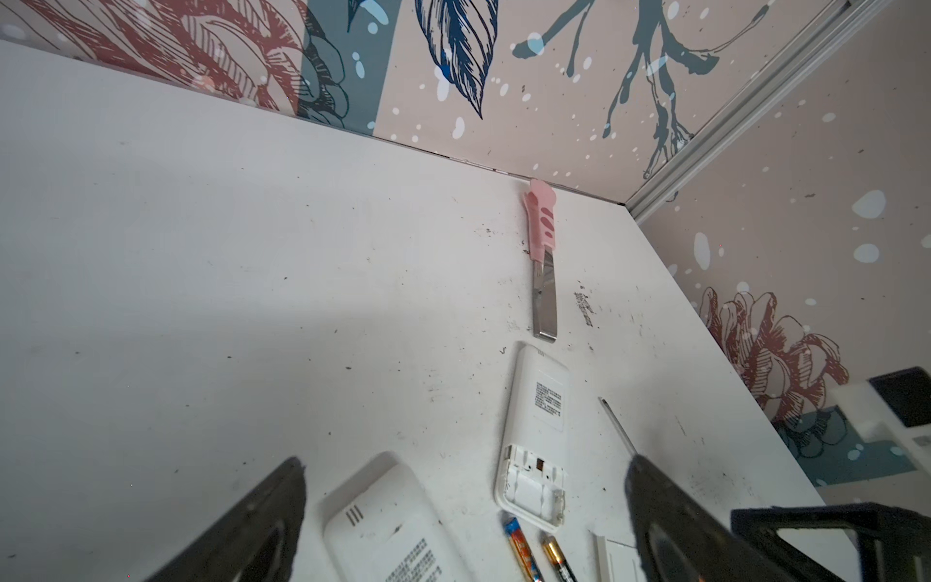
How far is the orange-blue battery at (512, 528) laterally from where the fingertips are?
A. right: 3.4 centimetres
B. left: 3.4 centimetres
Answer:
A.
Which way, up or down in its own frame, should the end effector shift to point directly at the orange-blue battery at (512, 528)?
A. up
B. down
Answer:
B.
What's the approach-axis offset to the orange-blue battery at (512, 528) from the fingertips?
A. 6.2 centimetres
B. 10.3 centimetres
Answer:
A.
